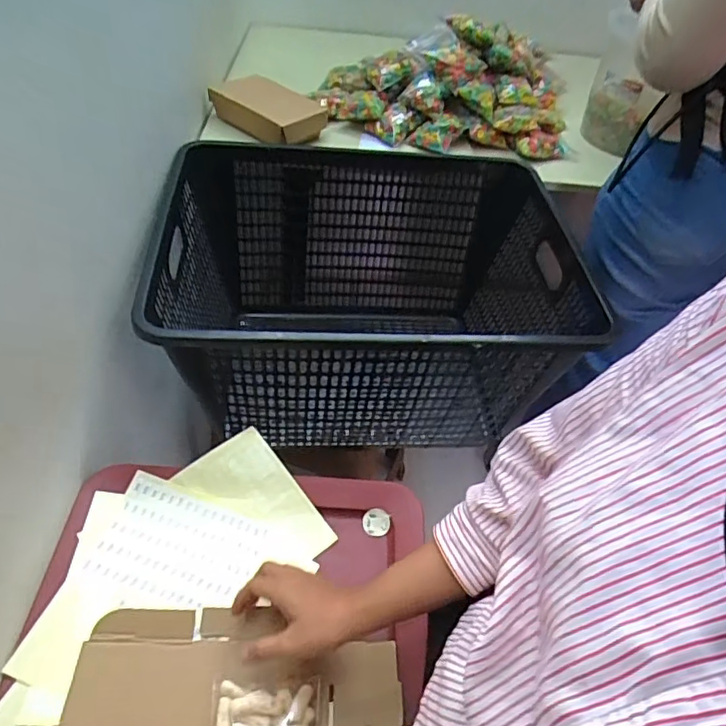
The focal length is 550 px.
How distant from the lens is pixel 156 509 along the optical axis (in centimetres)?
58.6

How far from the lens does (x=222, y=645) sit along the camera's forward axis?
50.9 cm

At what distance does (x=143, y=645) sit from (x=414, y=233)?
75.0cm

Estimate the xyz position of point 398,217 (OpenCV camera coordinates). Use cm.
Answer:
(6.2, -25.7, 96.3)

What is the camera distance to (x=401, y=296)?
1.061 metres

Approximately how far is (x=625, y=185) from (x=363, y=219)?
0.416 metres

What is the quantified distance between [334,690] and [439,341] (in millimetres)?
354

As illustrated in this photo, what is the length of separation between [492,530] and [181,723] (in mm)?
330

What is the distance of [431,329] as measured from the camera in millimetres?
1092

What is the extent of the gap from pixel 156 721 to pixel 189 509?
7.51 inches

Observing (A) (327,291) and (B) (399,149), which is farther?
(A) (327,291)

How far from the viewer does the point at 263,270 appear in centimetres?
100.2

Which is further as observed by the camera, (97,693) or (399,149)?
(399,149)

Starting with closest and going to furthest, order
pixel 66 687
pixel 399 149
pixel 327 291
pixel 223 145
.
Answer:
pixel 66 687 < pixel 223 145 < pixel 399 149 < pixel 327 291

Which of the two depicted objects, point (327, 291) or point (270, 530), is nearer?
point (270, 530)

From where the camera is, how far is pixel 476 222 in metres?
0.965

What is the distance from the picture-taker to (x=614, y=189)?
0.757m

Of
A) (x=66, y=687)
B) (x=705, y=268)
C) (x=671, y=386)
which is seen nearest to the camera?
(x=671, y=386)

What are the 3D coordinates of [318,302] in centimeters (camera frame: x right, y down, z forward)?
(-8.7, -11.8, 105.8)

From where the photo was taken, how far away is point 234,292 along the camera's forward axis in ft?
3.250

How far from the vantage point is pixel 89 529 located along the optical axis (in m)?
0.561

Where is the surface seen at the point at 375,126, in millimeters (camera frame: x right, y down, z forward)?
(21, -411, 949)

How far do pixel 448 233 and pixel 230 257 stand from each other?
39.1 centimetres
